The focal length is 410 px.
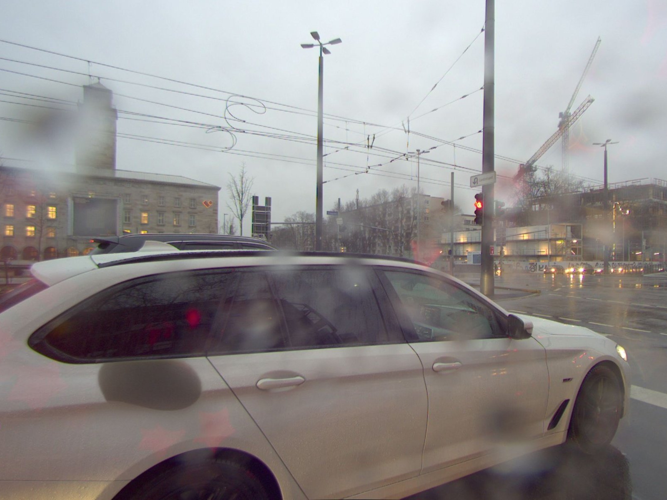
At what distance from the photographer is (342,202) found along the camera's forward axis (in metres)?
23.6

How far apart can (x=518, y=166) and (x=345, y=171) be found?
11.1m

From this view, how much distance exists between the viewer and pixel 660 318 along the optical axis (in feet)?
29.4

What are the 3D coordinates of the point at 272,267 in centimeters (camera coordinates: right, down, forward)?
(-32, 9, 216)

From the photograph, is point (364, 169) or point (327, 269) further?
point (364, 169)

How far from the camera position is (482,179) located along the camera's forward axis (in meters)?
14.3

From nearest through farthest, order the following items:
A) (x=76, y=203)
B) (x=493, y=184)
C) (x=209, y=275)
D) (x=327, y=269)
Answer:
(x=209, y=275)
(x=327, y=269)
(x=493, y=184)
(x=76, y=203)

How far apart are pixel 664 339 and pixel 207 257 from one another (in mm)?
8158

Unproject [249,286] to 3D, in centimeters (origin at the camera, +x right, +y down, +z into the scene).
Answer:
(-42, 18, 213)

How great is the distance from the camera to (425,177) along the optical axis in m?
14.9

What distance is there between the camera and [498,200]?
46.4 ft

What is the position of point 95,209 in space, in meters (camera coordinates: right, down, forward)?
(-26.99, -4.45, 48.82)

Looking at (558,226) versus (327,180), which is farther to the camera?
(558,226)

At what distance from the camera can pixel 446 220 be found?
15666mm

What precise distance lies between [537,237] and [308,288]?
8099 centimetres

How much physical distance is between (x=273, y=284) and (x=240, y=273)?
21 centimetres

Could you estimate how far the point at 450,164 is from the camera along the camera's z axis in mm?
14697

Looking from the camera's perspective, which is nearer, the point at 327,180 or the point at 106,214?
the point at 327,180

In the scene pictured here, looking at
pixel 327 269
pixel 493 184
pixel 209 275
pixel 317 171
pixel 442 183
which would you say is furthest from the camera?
pixel 317 171

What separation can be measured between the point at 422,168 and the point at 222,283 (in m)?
13.8

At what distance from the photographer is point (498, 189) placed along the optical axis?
14056mm

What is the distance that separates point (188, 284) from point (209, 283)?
0.32 ft

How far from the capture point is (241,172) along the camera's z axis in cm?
2237
